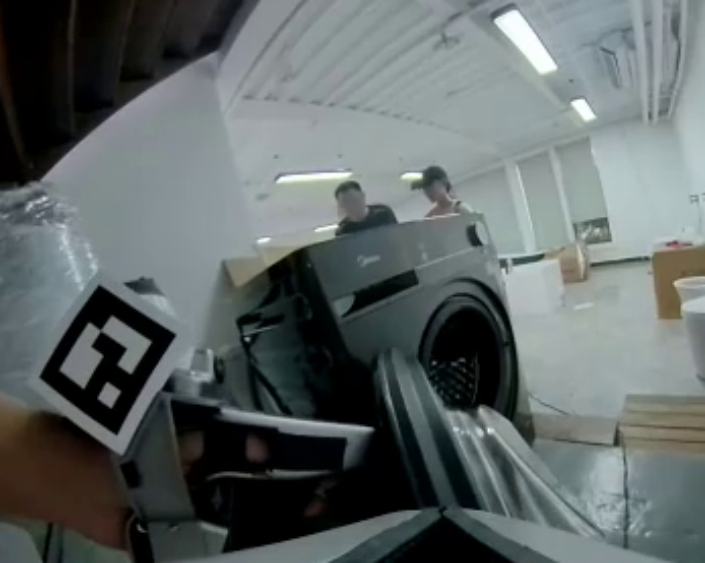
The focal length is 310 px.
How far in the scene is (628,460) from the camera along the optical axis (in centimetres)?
57.6

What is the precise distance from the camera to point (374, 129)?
3.947 metres

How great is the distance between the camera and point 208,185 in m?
1.825

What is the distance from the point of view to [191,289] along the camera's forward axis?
65.47 inches

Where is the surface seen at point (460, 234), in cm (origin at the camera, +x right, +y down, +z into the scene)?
(24.8, -11.8, 71.0)

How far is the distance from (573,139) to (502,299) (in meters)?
5.750

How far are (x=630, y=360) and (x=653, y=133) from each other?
461.3cm

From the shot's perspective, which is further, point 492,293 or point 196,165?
point 196,165

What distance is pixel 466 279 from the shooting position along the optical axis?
0.687 metres

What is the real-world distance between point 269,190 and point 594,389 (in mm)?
4473

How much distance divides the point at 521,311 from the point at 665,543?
349.9 cm

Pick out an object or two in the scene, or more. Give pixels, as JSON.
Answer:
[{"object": "door", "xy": [417, 423]}]

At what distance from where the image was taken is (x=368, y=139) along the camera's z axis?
4207 mm

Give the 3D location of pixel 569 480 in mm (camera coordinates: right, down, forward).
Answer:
(626, 578, 623)

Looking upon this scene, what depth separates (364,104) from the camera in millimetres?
3358

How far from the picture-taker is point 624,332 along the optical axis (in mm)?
1902

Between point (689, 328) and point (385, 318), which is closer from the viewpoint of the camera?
point (385, 318)

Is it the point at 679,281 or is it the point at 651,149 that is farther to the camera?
the point at 651,149
